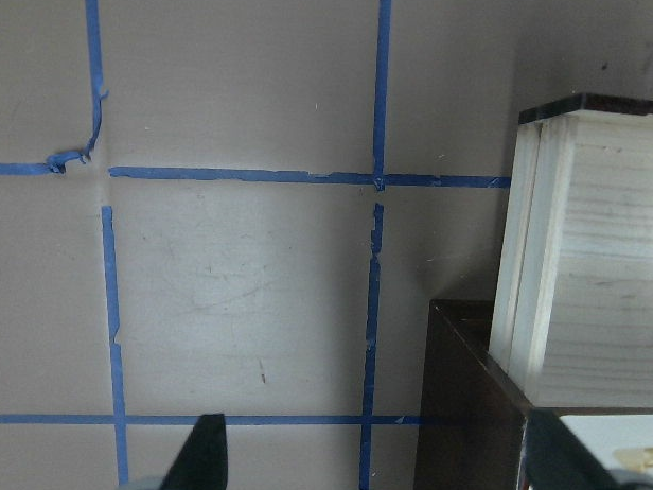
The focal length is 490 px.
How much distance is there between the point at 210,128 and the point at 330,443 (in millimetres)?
322

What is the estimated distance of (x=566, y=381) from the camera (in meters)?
0.348

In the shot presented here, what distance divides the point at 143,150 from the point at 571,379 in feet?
1.264

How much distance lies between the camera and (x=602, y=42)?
16.59 inches

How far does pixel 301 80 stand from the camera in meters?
0.419

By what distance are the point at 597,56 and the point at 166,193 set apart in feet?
1.292

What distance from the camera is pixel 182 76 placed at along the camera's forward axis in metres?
0.416

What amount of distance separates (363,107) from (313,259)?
141 millimetres

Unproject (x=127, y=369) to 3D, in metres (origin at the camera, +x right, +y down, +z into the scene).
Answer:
(-0.187, 0.118, 0.466)

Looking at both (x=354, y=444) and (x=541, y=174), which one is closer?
(x=541, y=174)

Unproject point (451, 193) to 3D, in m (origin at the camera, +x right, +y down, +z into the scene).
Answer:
(0.113, -0.046, 0.443)

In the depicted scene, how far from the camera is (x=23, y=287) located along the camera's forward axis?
44.7 centimetres

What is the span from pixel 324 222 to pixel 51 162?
0.241 meters

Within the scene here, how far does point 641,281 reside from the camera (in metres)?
0.340

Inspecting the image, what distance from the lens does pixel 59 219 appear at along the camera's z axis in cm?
43.6

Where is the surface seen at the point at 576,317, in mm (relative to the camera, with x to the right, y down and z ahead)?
(175, 51, 342)

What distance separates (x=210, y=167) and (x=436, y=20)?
0.750ft

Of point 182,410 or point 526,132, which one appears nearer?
point 526,132

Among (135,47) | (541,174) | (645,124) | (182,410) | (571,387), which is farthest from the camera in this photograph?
(182,410)

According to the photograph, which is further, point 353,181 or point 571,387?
point 353,181

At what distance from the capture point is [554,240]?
0.304m

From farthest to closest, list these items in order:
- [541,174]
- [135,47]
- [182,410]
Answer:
[182,410]
[135,47]
[541,174]

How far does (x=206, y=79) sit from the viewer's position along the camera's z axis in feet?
1.367
